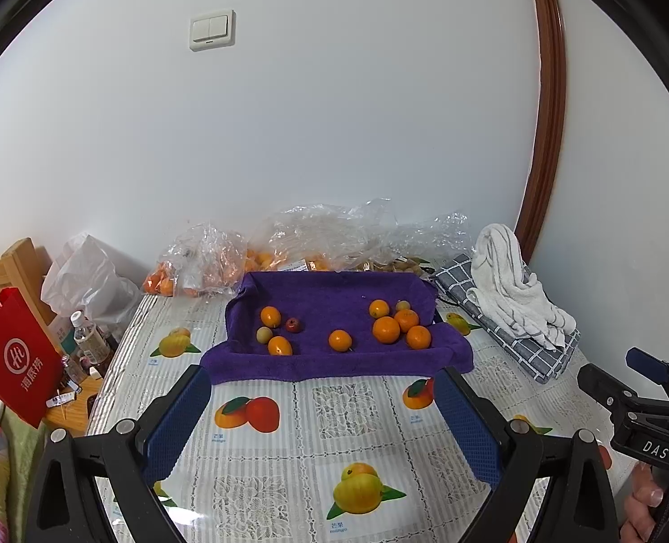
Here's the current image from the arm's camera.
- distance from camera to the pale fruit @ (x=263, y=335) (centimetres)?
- Approx. 38.9 cm.
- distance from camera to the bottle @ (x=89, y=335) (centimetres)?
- Approx. 36.6 cm.
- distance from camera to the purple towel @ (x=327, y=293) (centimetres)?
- Approx. 51.2 cm.
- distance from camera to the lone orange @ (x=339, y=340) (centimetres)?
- Approx. 38.4 cm.
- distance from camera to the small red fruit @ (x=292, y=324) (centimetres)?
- Approx. 41.2 cm.
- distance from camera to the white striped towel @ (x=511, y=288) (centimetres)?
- Approx. 42.6 cm.
